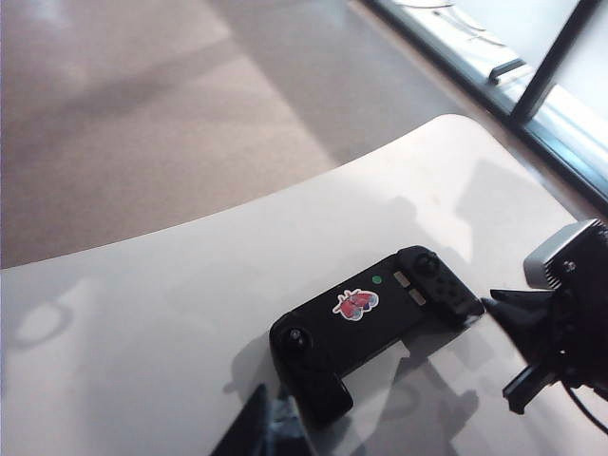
Question: Where along the depth axis is the point at 210,354, counting from the camera, in centimeters? Use a full sentence.
Answer: From the look of it, the point at 210,354 is 44 cm from the camera.

Question: What is the depth value of the point at 5,409, in centimeters? Use a full sentence.
Answer: The distance from the camera to the point at 5,409 is 39 cm.

Question: I'd like the distance from the camera to the point at 129,373. Measure in centimeters. Use a full sentence.
Answer: From the look of it, the point at 129,373 is 42 cm from the camera.

Question: how far the point at 546,140 from the point at 298,410
Measure in centimeters. Use a full sentence.
Answer: The real-world distance between the point at 546,140 and the point at 298,410 is approximately 155 cm.

Question: Less than 70 cm from the camera: is that where the point at 546,140 is? (yes/no)
Answer: no

Question: In this photo, does the point at 298,410 lie less than 60 cm from the point the shot was taken from? (yes/no)
Answer: yes

Question: From this vantage point, how far off is the point at 61,406, in centimeters? Use a full sentence.
Answer: The distance between the lens and the point at 61,406 is 39 cm.

